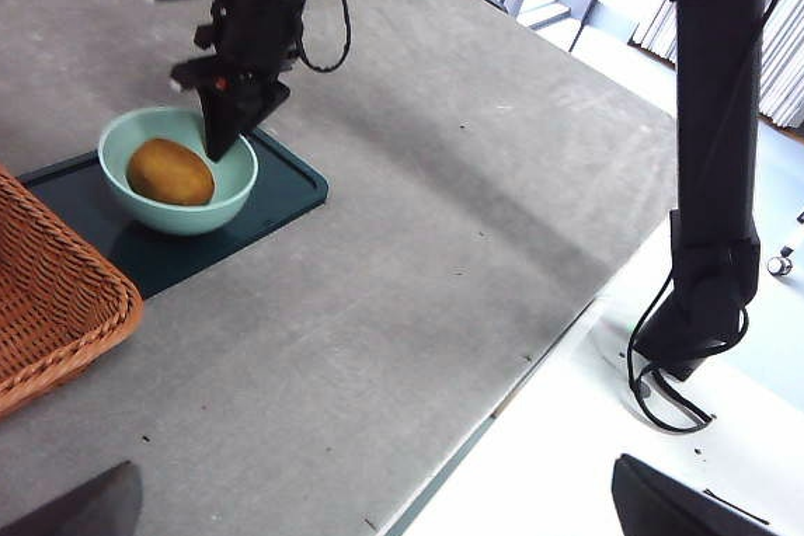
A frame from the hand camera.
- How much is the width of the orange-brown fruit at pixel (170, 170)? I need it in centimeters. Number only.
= 7.0
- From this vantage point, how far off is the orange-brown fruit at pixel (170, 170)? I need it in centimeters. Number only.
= 51.8
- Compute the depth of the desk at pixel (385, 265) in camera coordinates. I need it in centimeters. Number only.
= 59.5
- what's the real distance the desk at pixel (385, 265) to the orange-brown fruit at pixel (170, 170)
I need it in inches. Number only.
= 8.0
